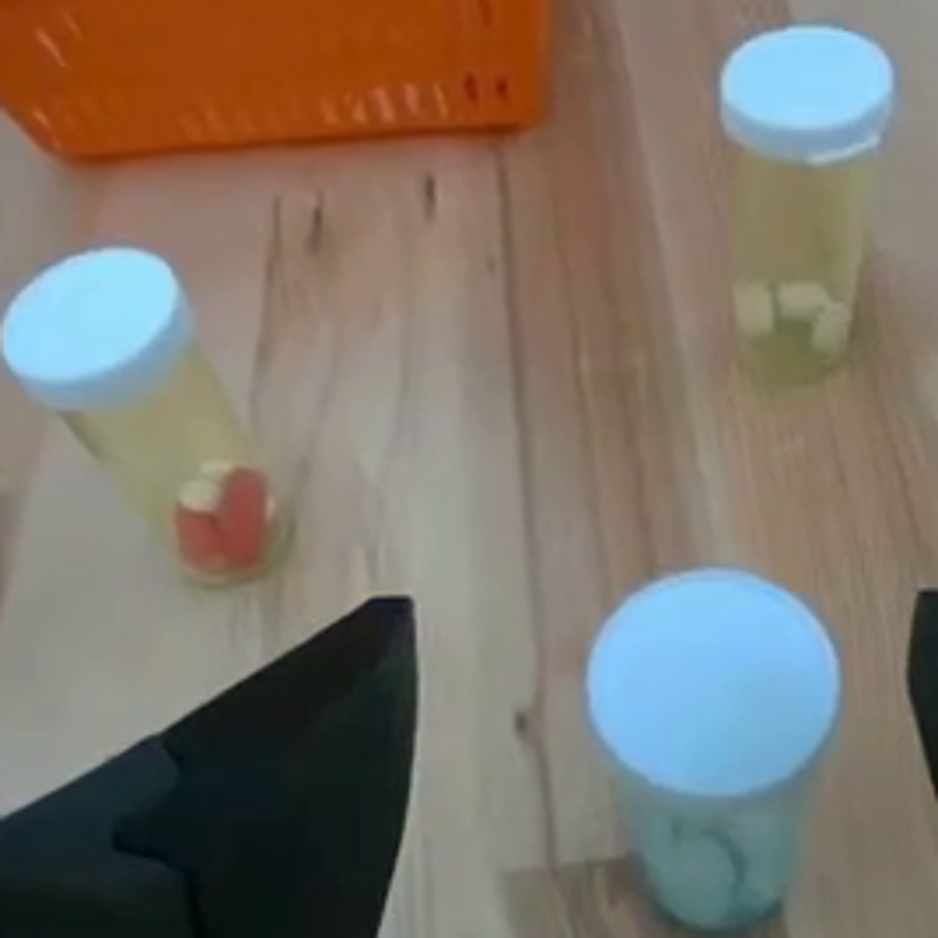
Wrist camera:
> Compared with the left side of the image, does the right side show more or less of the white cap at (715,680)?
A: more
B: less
A
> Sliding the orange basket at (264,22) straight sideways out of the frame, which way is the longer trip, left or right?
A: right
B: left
A
